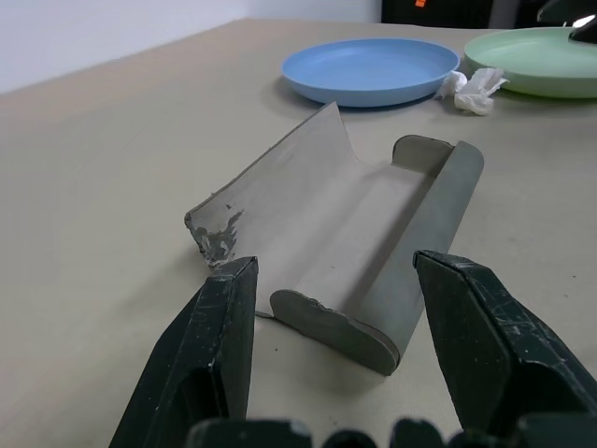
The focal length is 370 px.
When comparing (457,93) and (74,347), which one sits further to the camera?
(457,93)

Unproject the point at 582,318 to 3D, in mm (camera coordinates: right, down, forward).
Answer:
(122, 41, 155)

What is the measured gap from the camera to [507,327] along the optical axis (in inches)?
2.56

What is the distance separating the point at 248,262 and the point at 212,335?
0.033 meters

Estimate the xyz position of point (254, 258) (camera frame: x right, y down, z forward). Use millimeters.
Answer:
(-12, 10, 104)

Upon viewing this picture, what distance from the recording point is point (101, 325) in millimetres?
173

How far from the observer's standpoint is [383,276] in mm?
142

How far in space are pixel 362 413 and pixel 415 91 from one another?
28.8 cm

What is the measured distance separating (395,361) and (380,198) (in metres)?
0.119

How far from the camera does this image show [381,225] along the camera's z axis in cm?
20.7

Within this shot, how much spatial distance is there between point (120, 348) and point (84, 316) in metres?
0.031

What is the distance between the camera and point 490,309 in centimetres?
6.9

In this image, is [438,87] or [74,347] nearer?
[74,347]

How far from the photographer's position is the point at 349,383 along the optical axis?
0.138 m

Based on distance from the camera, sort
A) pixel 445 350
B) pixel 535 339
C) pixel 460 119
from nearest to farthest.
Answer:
pixel 535 339
pixel 445 350
pixel 460 119

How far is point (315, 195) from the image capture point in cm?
21.5

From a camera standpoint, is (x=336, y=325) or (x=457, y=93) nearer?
(x=336, y=325)

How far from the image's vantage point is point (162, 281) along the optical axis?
19.7 cm

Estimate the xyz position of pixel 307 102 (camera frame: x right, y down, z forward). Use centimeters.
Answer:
(1.0, -13.3, 40.1)

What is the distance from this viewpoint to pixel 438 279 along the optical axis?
91 mm

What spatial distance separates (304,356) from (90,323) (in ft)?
0.346

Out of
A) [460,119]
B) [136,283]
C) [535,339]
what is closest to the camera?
[535,339]
